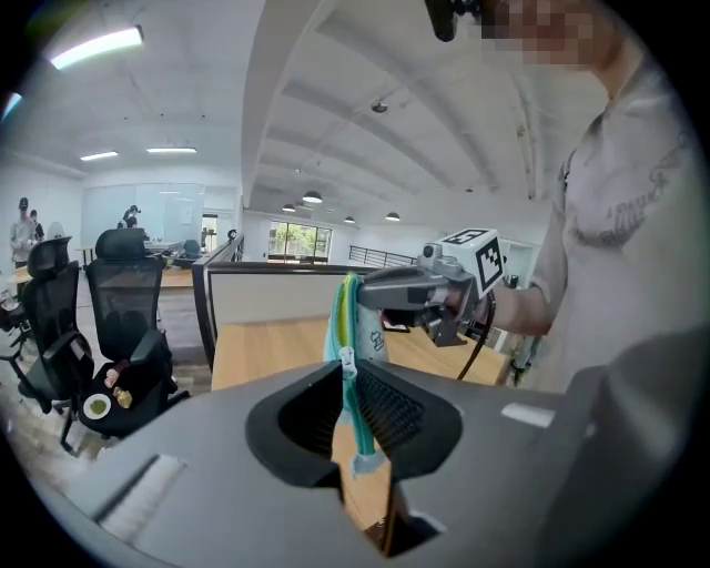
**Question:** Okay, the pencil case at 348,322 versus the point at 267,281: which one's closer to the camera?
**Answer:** The pencil case at 348,322.

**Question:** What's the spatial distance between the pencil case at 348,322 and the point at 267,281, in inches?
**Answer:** 26.5 inches.

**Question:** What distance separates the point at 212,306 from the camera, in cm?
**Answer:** 60.8 centimeters.

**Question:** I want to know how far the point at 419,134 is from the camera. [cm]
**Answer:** 285.3 centimeters.

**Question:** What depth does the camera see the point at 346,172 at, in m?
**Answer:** 5.124 meters.

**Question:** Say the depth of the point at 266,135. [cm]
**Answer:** 313.5 centimeters.

